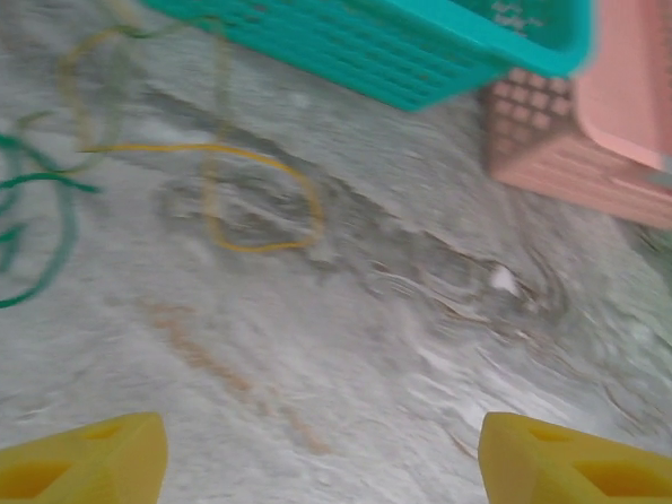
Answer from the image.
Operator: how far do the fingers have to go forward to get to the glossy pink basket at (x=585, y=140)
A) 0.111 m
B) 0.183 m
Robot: B
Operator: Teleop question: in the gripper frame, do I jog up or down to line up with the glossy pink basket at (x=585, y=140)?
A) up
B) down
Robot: A
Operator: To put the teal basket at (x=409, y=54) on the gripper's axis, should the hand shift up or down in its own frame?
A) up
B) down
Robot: A
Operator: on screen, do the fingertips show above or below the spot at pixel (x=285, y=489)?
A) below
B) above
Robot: B
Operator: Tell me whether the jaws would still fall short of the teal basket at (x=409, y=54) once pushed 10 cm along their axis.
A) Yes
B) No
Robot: A
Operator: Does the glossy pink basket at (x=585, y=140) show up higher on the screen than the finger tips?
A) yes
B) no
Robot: A
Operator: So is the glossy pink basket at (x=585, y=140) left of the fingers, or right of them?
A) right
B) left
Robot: A
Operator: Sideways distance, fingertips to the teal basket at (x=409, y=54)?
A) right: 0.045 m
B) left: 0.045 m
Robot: A
